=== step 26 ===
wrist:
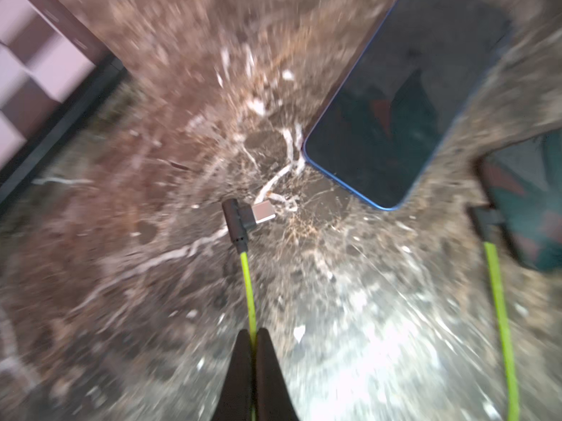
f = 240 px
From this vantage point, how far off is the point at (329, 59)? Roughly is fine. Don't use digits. one hundred seventy-six millimetres
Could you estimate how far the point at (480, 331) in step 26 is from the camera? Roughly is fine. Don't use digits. one hundred fifty-seven millimetres
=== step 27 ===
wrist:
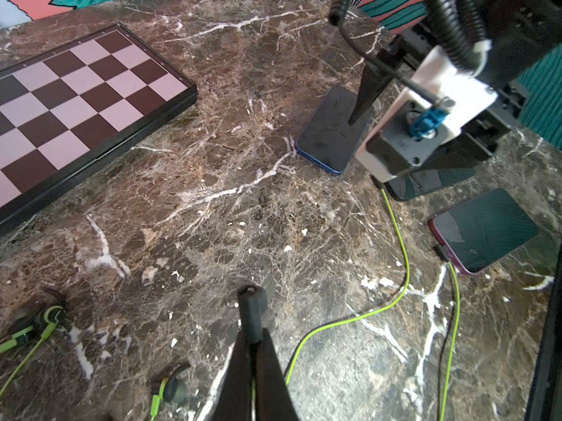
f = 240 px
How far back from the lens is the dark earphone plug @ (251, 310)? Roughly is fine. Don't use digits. seventy-seven millimetres
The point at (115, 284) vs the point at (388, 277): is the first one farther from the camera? no
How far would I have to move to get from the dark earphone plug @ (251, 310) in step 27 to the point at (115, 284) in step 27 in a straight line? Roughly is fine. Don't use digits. one hundred eighty-five millimetres
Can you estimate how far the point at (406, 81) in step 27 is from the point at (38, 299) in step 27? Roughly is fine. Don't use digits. three hundred eighteen millimetres
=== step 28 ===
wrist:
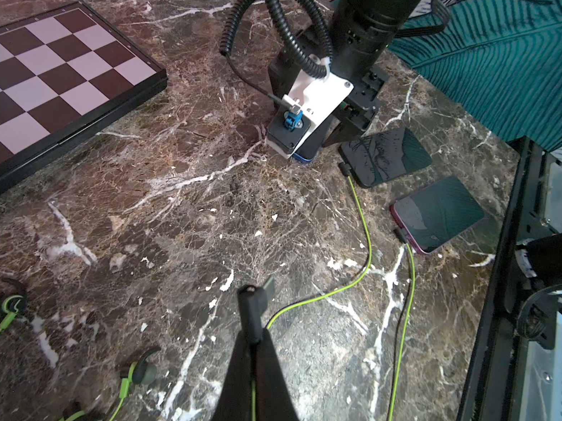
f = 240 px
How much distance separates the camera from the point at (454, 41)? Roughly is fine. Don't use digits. five hundred twenty-two millimetres
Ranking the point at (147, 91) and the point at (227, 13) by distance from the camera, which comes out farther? the point at (227, 13)
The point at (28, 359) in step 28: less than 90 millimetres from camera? no
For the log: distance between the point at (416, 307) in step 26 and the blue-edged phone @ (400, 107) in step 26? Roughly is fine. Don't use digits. one hundred eighteen millimetres
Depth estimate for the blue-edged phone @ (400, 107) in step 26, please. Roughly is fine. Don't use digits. one hundred sixty-five millimetres
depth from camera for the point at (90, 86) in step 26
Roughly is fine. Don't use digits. one hundred forty-six millimetres
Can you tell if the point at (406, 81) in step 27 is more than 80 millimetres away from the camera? yes
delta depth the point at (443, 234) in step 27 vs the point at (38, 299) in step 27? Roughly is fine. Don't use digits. one hundred thirty-seven millimetres
